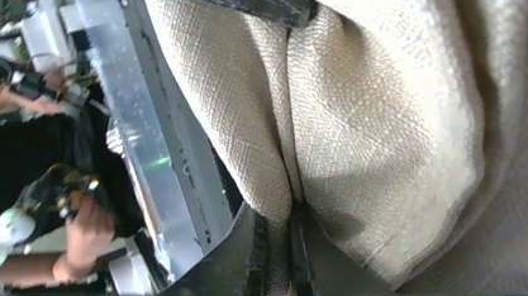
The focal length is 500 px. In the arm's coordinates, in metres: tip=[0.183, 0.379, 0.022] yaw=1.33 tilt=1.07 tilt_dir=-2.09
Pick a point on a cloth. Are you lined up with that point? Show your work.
Cloth: at (475, 113)
Spot straight below the gripper: (322, 191)
Error right in the image ≈ 0.052 m
Error up in the image ≈ 0.059 m
Image right, in the arm's axes = (cos(yaw), sin(yaw)) = (cos(1.33), sin(1.33)) = (0.238, 0.971)
Image up, in the arm's axes = (-sin(yaw), cos(yaw)) = (-0.971, 0.238)
Move = error right · image right + error up · image up = 0.052 · (0.238, 0.971) + 0.059 · (-0.971, 0.238) = (-0.045, 0.065) m
New position = tip + move = (0.183, 0.379) + (-0.045, 0.065) = (0.138, 0.444) m
Distance to move = √((-0.045)² + 0.065²) = 0.079 m
Lined up (within 0.02 m)? 0.079 ≥ 0.02, so no
